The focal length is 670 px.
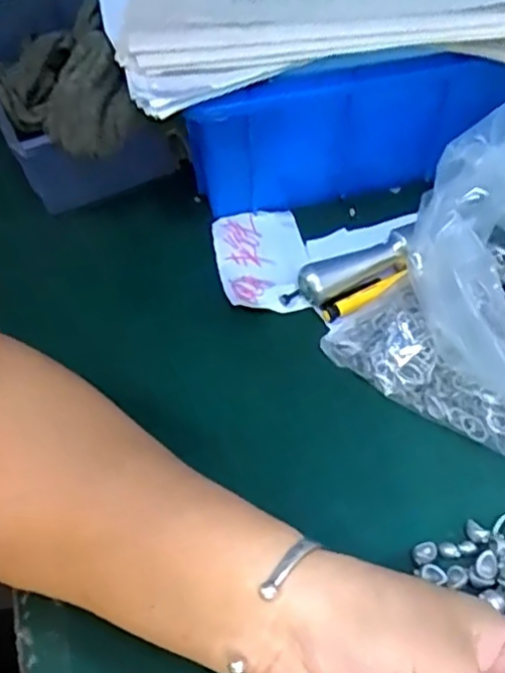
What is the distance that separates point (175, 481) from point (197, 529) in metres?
0.03

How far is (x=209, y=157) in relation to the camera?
1.257ft

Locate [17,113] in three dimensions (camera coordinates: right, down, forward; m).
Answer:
(-0.131, -0.121, 0.415)

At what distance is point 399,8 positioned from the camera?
341mm

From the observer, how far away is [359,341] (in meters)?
0.35

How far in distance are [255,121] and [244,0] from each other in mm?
59

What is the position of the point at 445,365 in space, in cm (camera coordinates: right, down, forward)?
(9.7, 1.6, 33.3)

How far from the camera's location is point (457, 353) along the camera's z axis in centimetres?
33.1

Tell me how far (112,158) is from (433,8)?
180mm

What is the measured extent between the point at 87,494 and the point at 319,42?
236mm

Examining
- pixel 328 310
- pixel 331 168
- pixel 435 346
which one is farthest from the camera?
pixel 331 168

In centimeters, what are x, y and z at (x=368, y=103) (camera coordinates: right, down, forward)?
(6.4, -12.1, 38.3)

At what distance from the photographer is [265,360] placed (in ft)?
1.20

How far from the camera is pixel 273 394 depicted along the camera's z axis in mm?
355

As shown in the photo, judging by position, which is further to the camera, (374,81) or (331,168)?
(331,168)

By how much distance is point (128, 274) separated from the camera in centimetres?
39.3

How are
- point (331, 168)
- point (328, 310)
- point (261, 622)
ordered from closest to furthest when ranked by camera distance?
1. point (261, 622)
2. point (328, 310)
3. point (331, 168)

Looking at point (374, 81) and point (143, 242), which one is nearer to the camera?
point (374, 81)

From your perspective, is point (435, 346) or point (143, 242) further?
point (143, 242)

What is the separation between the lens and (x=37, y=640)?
277mm

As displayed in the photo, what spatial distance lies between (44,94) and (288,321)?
185 mm

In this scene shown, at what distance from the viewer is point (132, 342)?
0.37 metres

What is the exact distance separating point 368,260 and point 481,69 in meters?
0.12
